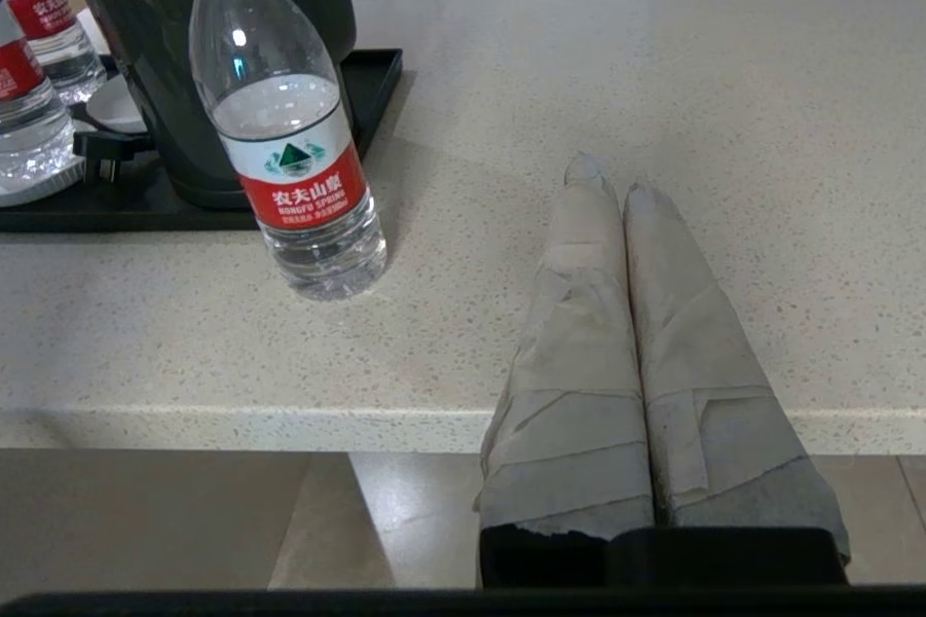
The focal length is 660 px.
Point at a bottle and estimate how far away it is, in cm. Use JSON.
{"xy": [260, 63], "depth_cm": 29.2}
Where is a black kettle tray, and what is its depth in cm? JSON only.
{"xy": [133, 204], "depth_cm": 46.3}
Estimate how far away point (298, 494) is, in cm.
118.6
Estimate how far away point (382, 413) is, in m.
0.332
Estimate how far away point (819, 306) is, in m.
0.368
